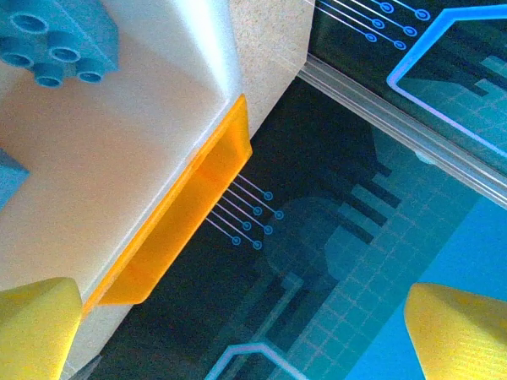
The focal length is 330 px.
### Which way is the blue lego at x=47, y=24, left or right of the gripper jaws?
Looks like left.

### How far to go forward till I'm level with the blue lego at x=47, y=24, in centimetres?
About 3 centimetres, forward only.

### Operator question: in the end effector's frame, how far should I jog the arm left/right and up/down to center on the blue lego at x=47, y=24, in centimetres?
The gripper should go 5 centimetres to the left and 7 centimetres up.

